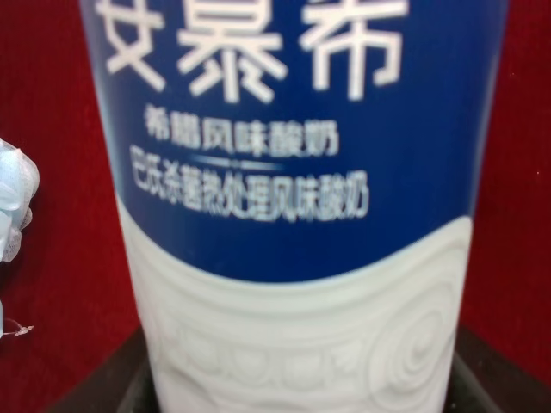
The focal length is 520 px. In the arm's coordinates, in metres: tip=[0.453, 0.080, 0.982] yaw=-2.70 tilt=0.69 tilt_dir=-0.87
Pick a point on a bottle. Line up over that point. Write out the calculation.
Bottle: at (295, 142)
Spot straight below the gripper: (294, 329)
Error right in the image ≈ 0.013 m
Error up in the image ≈ 0.017 m
Image right, in the arm's axes = (cos(yaw), sin(yaw)) = (cos(-2.70), sin(-2.70)) = (-0.904, -0.427)
Image up, in the arm's axes = (-sin(yaw), cos(yaw)) = (0.427, -0.904)
Move = error right × image right + error up × image up = 0.013 × (-0.904, -0.427) + 0.017 × (0.427, -0.904) = (-0.004, -0.021) m
Target = tip + move = (0.453, 0.080) + (-0.004, -0.021) = (0.449, 0.059) m
Distance to move = √((-0.004)² + (-0.021)²) = 0.021 m
Lined up before the move (within 0.02 m)? 0.021 ≥ 0.02, so no
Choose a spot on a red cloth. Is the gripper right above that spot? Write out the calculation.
Red cloth: at (65, 286)
Spot straight below the gripper: (294, 329)
Error right in the image ≈ -0.208 m
Error up in the image ≈ 0.043 m
Image right, in the arm's axes = (cos(yaw), sin(yaw)) = (cos(-2.70), sin(-2.70)) = (-0.904, -0.427)
Image up, in the arm's axes = (-sin(yaw), cos(yaw)) = (0.427, -0.904)
Move = error right × image right + error up × image up = -0.208 × (-0.904, -0.427) + 0.043 × (0.427, -0.904) = (0.206, 0.050) m
Target = tip + move = (0.453, 0.080) + (0.206, 0.050) = (0.659, 0.130) m
Distance to move = √(0.206² + 0.050²) = 0.212 m
Lined up (within 0.02 m)? 0.212 ≥ 0.02, so no
